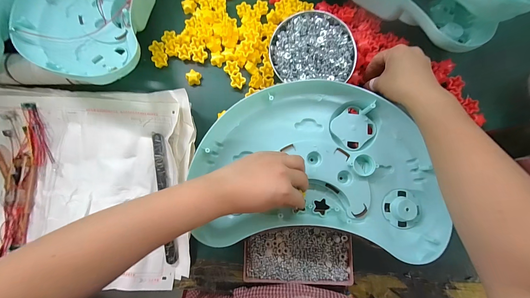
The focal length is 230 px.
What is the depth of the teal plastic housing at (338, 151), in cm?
32.7
